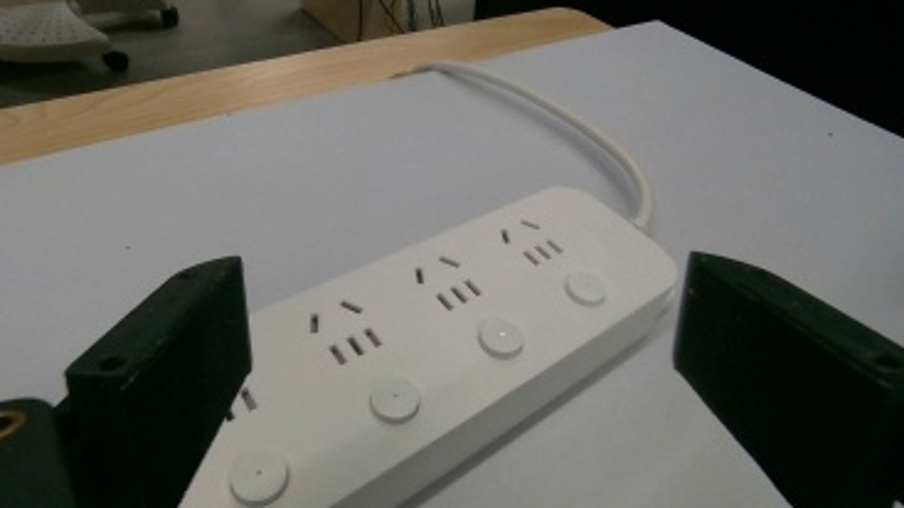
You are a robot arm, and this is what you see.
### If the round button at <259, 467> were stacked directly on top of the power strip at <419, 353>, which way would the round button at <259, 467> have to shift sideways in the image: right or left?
Right

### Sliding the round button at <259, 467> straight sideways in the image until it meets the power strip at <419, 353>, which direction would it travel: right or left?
Right

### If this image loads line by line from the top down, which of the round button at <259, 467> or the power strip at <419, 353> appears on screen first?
The power strip

